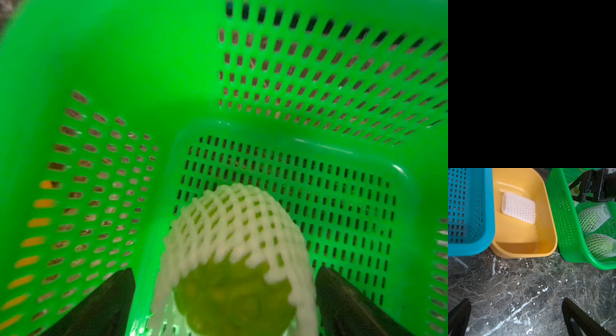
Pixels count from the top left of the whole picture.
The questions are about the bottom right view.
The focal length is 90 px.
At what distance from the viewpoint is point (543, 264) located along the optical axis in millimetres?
279

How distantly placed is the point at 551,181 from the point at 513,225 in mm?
208

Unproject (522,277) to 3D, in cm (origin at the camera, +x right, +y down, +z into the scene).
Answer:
(-2.5, 5.9, 23.5)

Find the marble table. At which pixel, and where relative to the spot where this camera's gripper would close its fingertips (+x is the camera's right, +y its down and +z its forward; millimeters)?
(514, 281), offset (-25, 17, 126)

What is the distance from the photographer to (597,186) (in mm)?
262

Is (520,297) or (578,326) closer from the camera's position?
(578,326)

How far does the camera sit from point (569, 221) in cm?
27.1

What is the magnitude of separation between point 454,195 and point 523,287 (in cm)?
26.2

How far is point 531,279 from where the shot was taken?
0.809 feet

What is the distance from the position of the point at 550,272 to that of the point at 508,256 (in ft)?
0.52

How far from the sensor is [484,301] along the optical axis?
17.6 cm

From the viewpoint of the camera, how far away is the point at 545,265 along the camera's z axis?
28.3 centimetres

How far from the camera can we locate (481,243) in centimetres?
10.3

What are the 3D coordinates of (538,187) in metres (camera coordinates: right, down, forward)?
(0.018, -0.179, 0.284)

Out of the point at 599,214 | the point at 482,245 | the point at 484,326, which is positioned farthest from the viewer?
the point at 599,214

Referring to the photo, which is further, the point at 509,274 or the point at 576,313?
the point at 509,274

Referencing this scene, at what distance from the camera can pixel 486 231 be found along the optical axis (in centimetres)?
11.0

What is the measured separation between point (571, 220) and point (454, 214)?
0.926 ft
